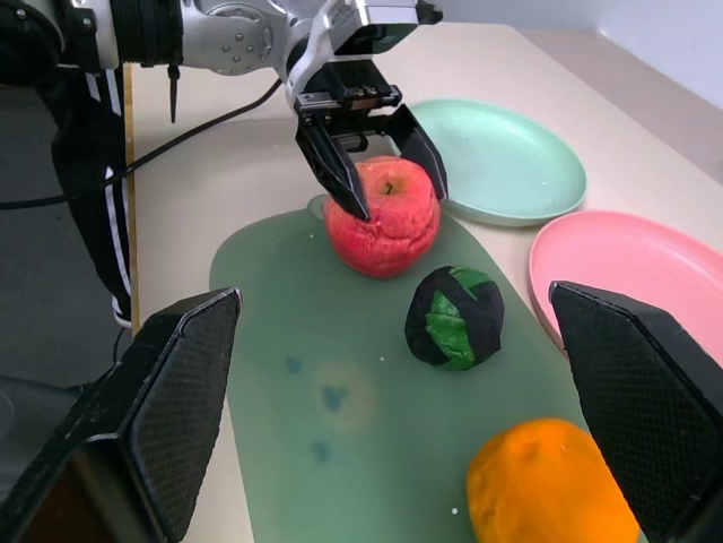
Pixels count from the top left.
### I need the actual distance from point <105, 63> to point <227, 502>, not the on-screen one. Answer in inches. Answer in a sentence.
Point <227, 502> lies at a distance from point <105, 63> of about 10.9 in.

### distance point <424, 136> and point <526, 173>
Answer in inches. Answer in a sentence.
Going straight from point <424, 136> to point <526, 173> covers 6.2 in.

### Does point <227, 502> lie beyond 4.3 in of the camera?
Yes

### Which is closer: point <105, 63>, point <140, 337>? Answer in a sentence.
Measured from the camera, the closer of point <105, 63> and point <140, 337> is point <140, 337>.

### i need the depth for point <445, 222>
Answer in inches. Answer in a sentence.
The distance from the camera to point <445, 222> is 14.4 in.

